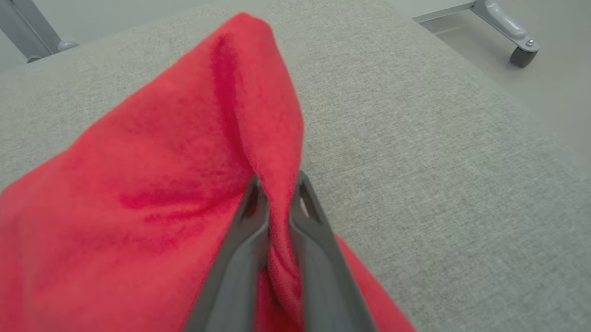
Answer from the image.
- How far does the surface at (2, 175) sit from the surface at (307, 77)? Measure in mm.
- 224mm.
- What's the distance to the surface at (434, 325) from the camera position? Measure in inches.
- 5.6in.
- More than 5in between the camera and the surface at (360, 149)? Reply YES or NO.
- YES.
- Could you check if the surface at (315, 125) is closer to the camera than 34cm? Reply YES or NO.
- YES.
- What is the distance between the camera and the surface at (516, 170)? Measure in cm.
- 18.9cm.
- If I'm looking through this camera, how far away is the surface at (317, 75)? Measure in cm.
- 23.0cm.
